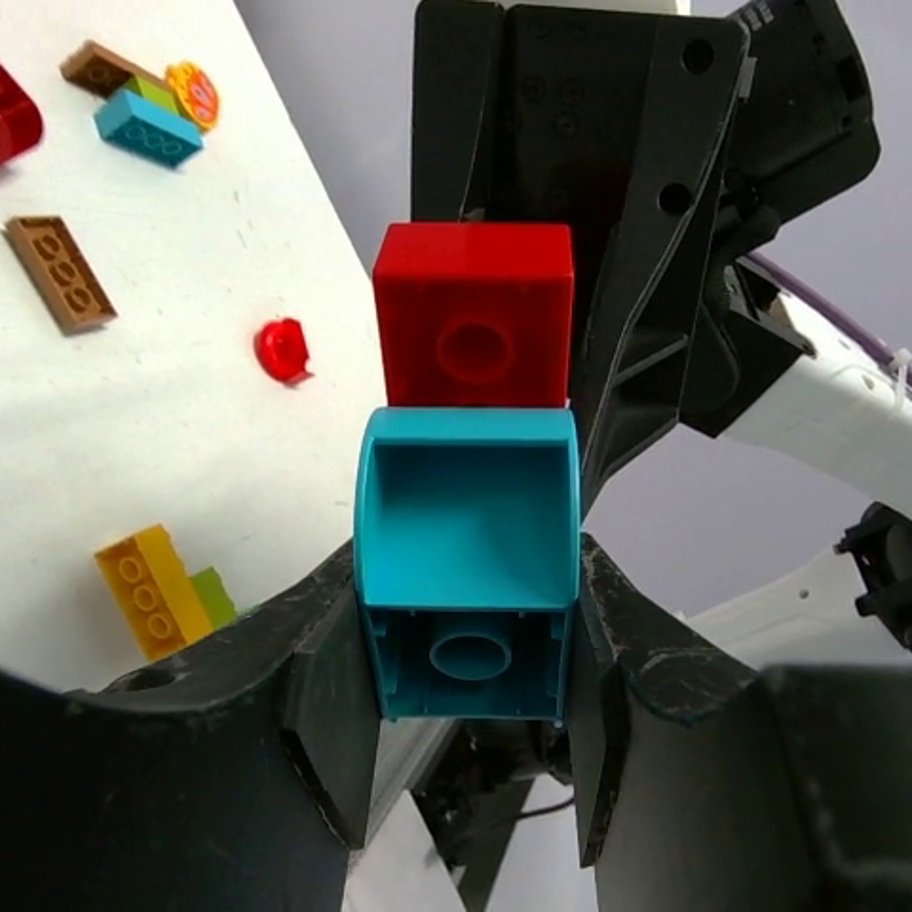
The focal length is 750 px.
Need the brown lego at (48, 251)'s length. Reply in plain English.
close to 6.8 centimetres
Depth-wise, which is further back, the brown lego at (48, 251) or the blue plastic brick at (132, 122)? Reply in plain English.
The blue plastic brick, I'd say.
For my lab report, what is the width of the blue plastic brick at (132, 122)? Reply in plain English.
It's about 3.7 centimetres across.
